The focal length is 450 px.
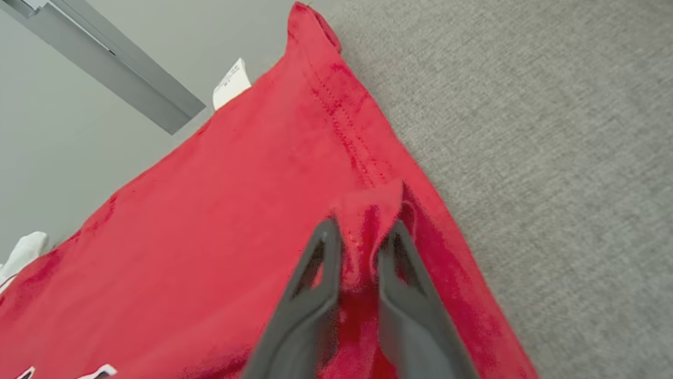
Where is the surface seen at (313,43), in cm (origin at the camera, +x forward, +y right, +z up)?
(20.5, -1.0, 6.7)

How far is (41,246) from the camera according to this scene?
1.099ft

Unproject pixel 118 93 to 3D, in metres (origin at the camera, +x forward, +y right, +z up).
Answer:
(0.609, -0.295, 0.130)

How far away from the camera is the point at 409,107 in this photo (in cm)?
16.6

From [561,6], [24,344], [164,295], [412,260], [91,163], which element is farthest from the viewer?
[91,163]

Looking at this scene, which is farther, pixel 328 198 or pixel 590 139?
pixel 328 198

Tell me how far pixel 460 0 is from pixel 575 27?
60 mm

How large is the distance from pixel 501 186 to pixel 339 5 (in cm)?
18.8

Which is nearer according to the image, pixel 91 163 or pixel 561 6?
pixel 561 6

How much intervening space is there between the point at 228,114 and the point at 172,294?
105 mm

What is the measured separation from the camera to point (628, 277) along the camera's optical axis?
3.74 inches

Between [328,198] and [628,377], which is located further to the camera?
[328,198]

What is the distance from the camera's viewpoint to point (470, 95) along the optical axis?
0.498 feet

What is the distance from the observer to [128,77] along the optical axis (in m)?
0.599

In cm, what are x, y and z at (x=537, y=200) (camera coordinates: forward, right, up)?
(11.6, 5.3, -0.3)

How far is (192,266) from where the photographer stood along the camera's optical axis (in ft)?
0.601

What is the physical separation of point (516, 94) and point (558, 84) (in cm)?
1.2

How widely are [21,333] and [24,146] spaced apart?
0.477 metres

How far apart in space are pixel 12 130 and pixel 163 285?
57.6cm

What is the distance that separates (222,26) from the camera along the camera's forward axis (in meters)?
0.580

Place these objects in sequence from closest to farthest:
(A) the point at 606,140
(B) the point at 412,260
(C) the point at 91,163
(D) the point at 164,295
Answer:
1. (B) the point at 412,260
2. (A) the point at 606,140
3. (D) the point at 164,295
4. (C) the point at 91,163

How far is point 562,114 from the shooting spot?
12.6cm

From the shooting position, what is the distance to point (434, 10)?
0.197 meters
